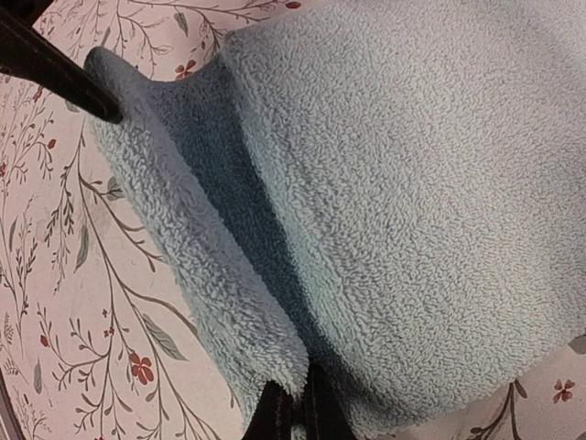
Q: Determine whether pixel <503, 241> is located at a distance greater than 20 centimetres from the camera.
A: Nope
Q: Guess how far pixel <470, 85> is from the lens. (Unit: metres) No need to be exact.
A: 0.09 metres from the camera.
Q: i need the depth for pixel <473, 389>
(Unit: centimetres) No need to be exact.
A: I'd say 8 centimetres.
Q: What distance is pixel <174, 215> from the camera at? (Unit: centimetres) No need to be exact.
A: 8 centimetres.
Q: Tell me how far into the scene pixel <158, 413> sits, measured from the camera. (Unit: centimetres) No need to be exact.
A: Roughly 12 centimetres from the viewpoint.
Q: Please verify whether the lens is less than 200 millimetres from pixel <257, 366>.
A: Yep
